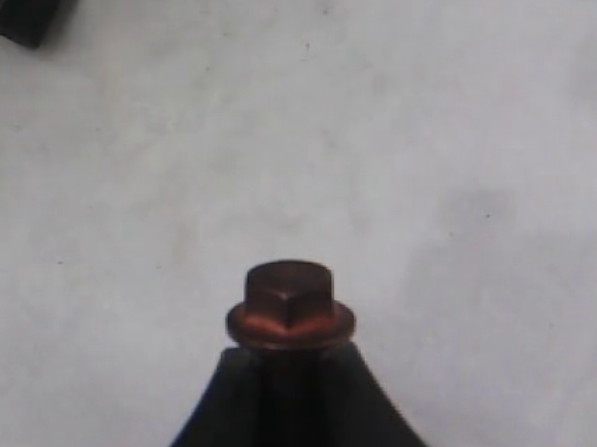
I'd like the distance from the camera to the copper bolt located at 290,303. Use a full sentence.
The camera is separated from the copper bolt located at 290,303 by 98 millimetres.
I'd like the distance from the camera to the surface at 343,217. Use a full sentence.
The camera is separated from the surface at 343,217 by 191 millimetres.
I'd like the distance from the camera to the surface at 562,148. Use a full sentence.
The camera is separated from the surface at 562,148 by 185 millimetres.
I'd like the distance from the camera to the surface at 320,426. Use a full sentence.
The camera is separated from the surface at 320,426 by 103 millimetres.
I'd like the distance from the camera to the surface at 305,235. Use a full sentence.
The camera is separated from the surface at 305,235 by 193 millimetres.
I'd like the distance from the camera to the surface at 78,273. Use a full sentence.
The camera is separated from the surface at 78,273 by 201 millimetres.
